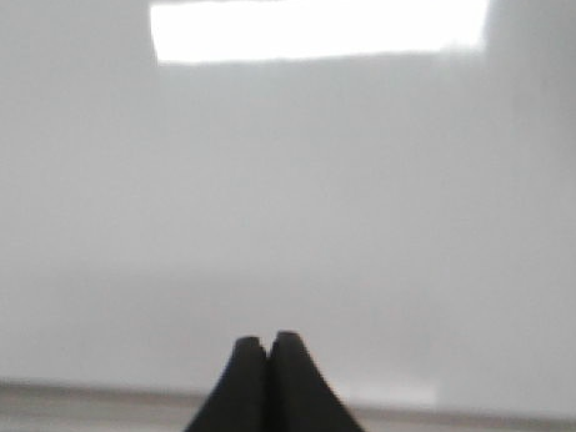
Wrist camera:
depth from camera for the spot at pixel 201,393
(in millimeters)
around 218 millimeters
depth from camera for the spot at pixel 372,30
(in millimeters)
around 247 millimeters
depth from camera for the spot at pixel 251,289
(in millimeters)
around 226 millimeters
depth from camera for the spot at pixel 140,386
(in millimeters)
around 218 millimeters
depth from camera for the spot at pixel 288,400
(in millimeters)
around 89 millimeters
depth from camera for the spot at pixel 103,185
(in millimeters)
around 232 millimeters
